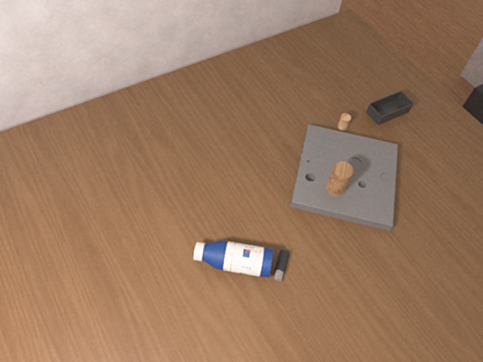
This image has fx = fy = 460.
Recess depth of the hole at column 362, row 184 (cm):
0.9cm
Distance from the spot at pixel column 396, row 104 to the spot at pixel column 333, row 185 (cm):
31.1cm
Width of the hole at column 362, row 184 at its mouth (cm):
1.6cm
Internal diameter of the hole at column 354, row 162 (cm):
2.8cm
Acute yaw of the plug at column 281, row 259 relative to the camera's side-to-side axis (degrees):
75°
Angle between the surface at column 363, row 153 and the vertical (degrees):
90°
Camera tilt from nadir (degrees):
34°
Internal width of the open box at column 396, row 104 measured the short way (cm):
3.9cm
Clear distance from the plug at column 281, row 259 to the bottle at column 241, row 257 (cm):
0.9cm
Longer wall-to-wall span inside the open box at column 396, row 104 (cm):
8.6cm
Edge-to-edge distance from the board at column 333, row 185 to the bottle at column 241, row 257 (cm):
10.8cm
